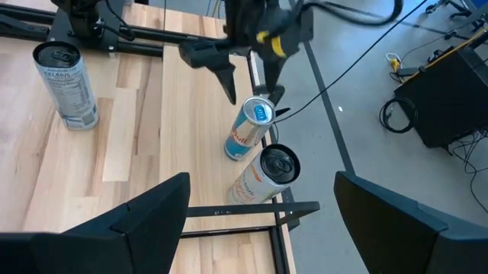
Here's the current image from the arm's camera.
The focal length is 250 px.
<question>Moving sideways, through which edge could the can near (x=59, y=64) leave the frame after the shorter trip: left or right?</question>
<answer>left</answer>
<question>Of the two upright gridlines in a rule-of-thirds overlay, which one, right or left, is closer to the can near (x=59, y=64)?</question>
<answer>left</answer>
